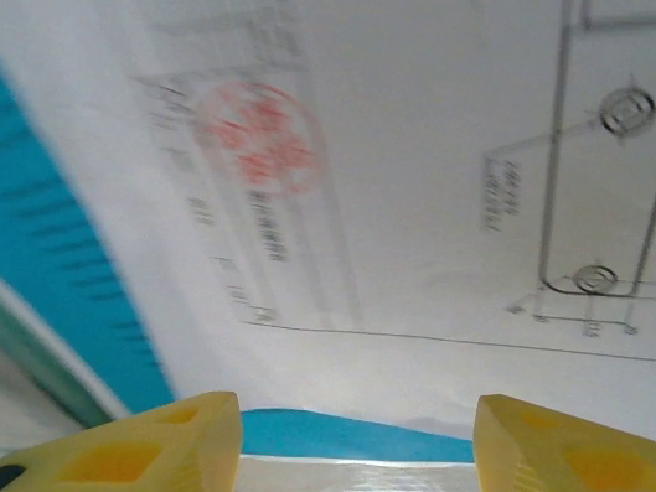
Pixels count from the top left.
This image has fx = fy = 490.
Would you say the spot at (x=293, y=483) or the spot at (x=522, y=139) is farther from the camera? the spot at (x=293, y=483)
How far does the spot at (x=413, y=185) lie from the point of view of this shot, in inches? 3.7 inches
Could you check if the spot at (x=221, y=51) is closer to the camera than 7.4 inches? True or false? true
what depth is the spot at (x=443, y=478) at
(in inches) 6.5 inches
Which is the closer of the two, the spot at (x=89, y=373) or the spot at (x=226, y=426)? the spot at (x=226, y=426)
